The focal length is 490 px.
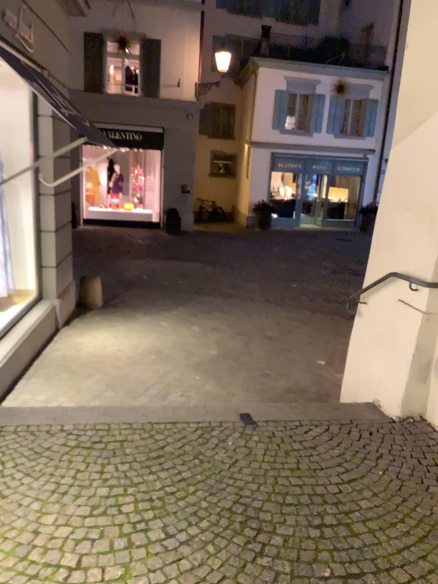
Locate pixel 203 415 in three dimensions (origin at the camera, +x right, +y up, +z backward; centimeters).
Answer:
(-9, -79, -298)

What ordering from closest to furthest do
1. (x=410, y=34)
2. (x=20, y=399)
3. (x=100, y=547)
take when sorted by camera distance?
(x=100, y=547) < (x=410, y=34) < (x=20, y=399)

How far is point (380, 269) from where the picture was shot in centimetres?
337

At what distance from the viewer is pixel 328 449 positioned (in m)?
2.62

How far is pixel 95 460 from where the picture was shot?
7.86ft

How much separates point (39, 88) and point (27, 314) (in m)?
2.37

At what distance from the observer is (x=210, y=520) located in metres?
1.98

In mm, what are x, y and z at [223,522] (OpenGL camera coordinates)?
(22, -954, -1967)

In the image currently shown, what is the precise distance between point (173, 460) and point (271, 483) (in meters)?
0.50

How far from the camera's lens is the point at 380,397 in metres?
3.22

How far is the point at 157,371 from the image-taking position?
4.60 meters

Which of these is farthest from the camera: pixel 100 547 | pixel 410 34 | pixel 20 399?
pixel 20 399

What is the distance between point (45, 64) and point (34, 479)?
3.93 metres

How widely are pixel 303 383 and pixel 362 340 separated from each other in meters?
1.01

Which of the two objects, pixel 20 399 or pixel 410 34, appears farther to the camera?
pixel 20 399

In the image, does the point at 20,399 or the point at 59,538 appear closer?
the point at 59,538

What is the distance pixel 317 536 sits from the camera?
6.32ft

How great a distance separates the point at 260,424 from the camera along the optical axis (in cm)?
290

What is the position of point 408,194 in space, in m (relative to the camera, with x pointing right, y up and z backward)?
(1.25, 0.60, -3.22)

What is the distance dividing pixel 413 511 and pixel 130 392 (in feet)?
8.41

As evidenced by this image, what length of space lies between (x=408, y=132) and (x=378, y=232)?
2.26ft

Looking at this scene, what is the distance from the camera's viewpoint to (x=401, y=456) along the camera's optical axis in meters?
2.58
